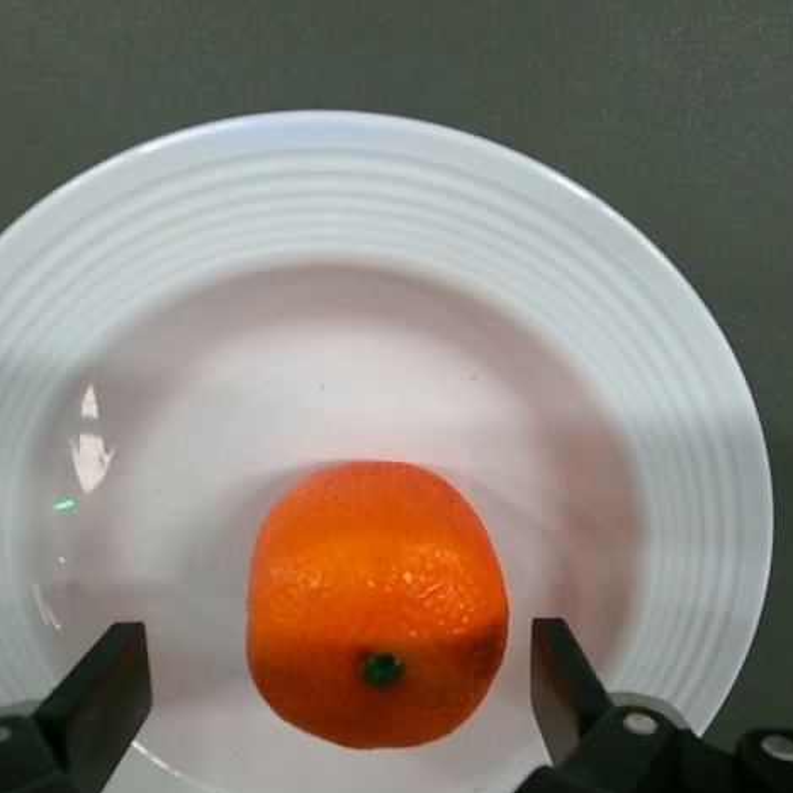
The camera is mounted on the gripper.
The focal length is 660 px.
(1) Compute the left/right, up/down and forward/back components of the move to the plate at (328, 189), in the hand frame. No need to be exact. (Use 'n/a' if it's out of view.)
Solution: left by 0 cm, then up by 11 cm, then back by 1 cm
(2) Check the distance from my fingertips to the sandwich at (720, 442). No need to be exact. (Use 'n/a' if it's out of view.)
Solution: n/a
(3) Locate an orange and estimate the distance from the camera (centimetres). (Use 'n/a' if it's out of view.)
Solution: (377, 625), 13 cm
